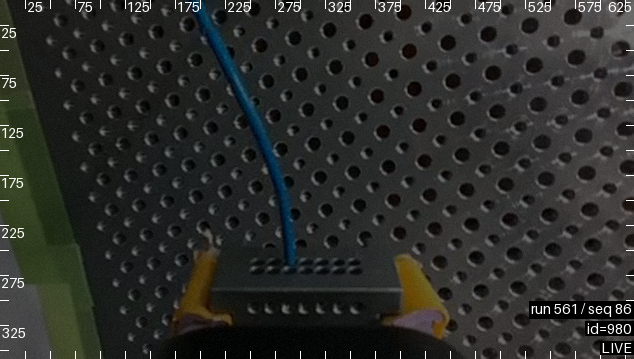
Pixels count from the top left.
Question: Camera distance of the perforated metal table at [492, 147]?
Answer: 288 mm.

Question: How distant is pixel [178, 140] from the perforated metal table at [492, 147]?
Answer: 182 mm.

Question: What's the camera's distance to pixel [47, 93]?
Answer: 329 mm.

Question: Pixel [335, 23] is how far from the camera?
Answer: 290 mm.

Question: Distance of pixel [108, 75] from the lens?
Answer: 322 mm.

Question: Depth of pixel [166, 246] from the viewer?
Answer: 340 mm.

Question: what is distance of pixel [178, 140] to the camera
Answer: 320 mm.

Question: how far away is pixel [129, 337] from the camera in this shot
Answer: 357 mm.

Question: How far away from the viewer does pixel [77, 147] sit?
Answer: 334 mm.

